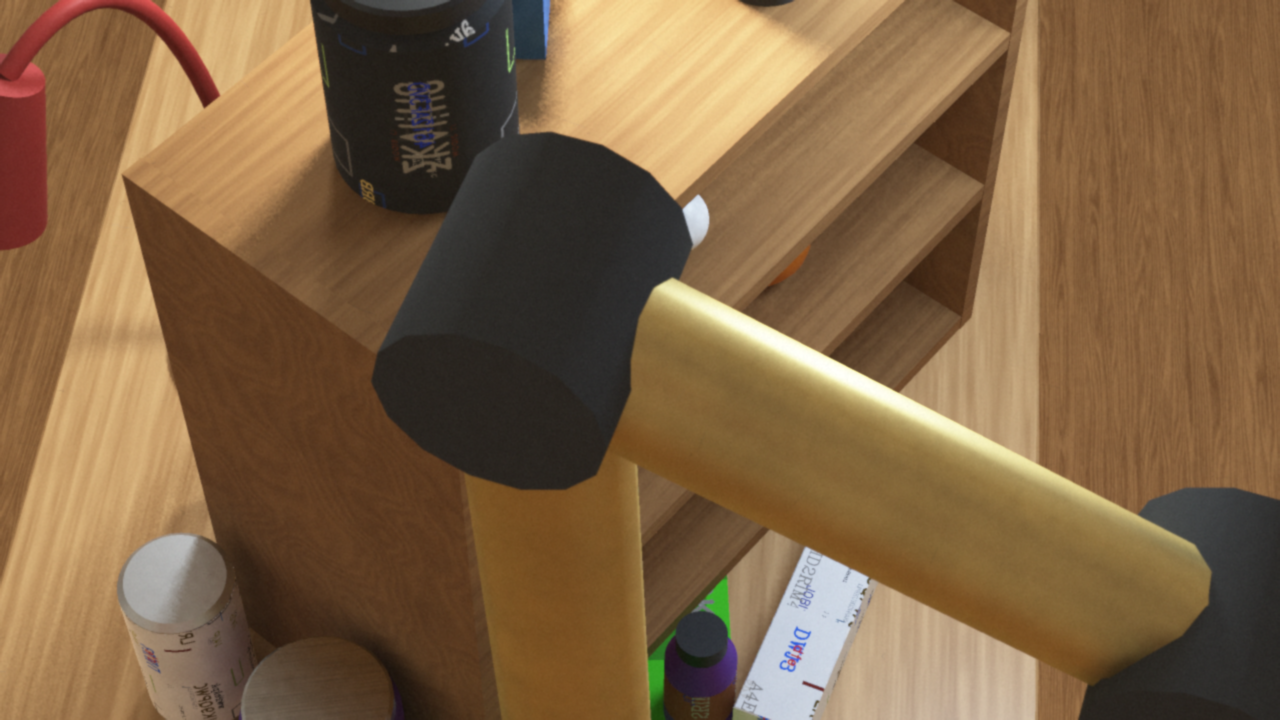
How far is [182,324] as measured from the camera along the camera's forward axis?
1.27m

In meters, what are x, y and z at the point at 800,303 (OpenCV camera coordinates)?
(0.095, -0.034, 1.493)

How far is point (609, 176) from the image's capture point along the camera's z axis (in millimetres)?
905

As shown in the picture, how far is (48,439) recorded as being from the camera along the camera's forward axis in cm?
161.5

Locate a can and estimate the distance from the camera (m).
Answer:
(187, 626), 1.396 m

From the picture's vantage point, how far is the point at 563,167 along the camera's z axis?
0.90 meters

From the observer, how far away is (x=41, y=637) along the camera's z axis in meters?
1.53

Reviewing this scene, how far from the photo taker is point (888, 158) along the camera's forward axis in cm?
138.8

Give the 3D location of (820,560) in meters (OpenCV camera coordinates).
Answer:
(0.109, 0.121, 1.516)

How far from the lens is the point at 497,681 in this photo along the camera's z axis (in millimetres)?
1123

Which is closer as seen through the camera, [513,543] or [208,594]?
[513,543]

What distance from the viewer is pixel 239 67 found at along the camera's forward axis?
1.80 meters

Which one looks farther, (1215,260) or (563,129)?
(1215,260)

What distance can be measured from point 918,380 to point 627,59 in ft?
1.54

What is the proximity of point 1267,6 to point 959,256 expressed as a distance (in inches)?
63.28

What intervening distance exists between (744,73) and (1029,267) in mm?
513

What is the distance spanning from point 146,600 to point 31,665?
15.5 cm

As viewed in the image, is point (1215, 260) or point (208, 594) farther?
point (1215, 260)
